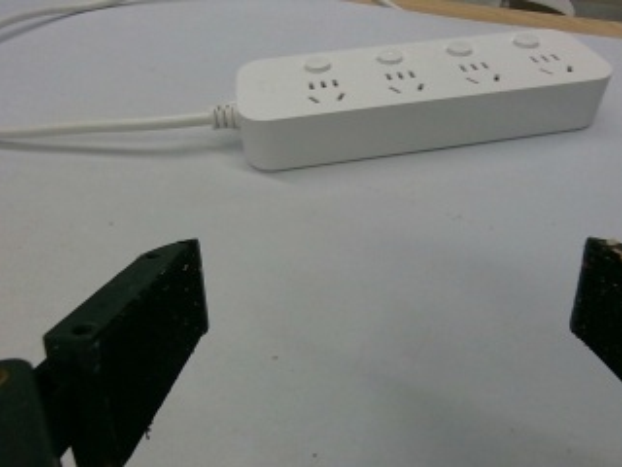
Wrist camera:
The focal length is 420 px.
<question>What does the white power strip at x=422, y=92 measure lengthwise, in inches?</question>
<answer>Approximately 8.5 inches</answer>
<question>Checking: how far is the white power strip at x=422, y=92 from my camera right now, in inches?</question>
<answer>Approximately 8.4 inches</answer>
